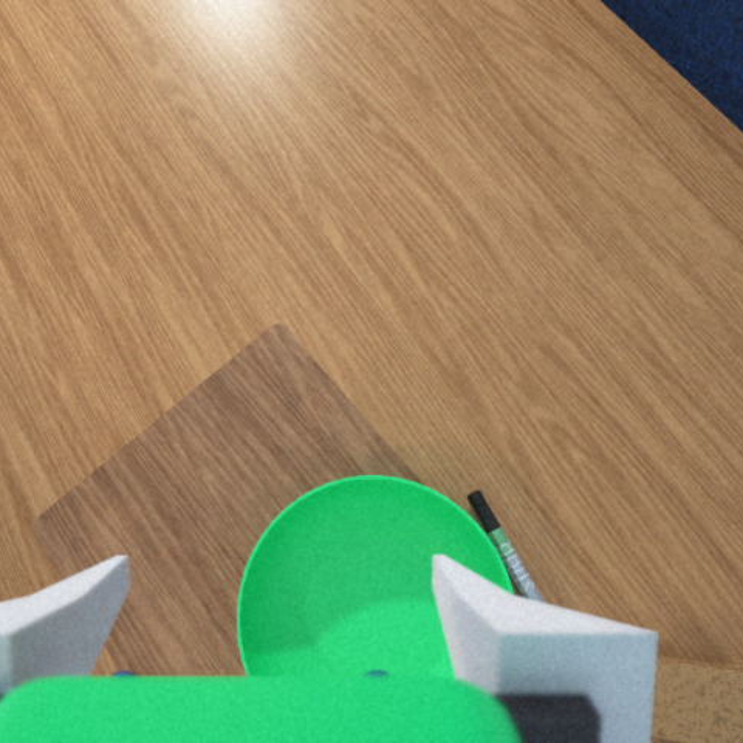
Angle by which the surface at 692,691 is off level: 22°
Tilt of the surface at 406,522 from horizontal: 33°
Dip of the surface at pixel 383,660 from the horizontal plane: 0°
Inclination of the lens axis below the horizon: 73°
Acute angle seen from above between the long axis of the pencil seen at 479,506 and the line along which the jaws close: 64°
